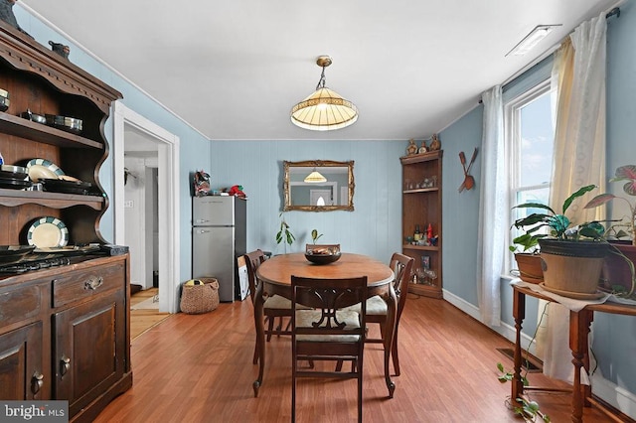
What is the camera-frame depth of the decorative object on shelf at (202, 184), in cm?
378.7
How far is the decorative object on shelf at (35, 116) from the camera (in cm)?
153.1
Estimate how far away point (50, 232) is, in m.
1.711
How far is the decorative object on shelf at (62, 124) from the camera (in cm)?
164.2
